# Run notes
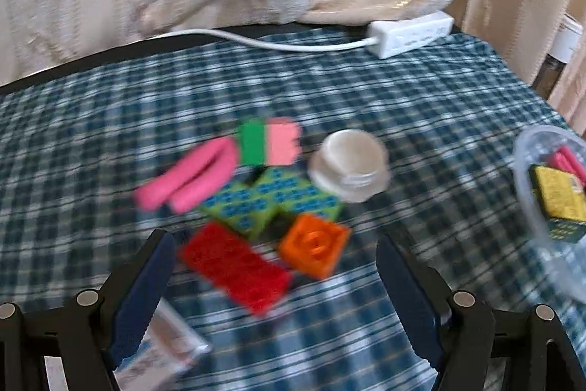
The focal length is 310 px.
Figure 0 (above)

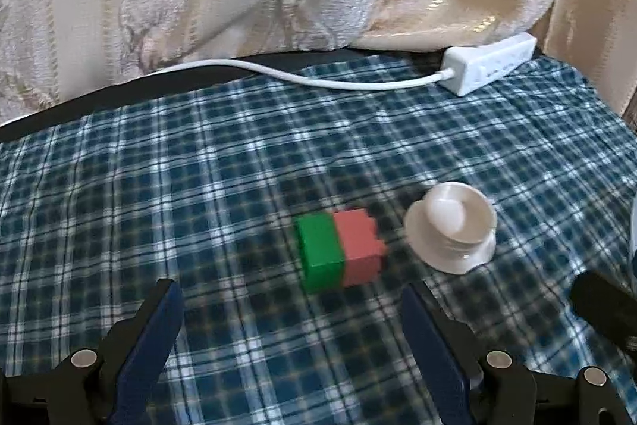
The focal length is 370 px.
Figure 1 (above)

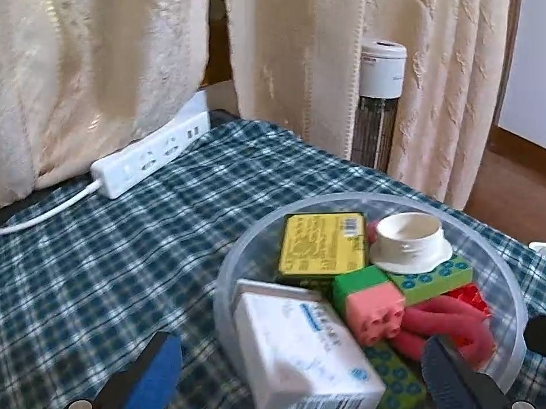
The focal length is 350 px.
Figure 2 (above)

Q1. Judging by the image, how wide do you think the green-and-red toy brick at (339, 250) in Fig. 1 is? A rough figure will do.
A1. 4 cm.

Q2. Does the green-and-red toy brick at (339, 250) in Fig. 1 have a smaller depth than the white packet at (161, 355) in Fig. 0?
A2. No.

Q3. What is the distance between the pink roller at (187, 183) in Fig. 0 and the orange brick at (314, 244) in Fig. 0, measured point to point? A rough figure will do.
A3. 9 cm.

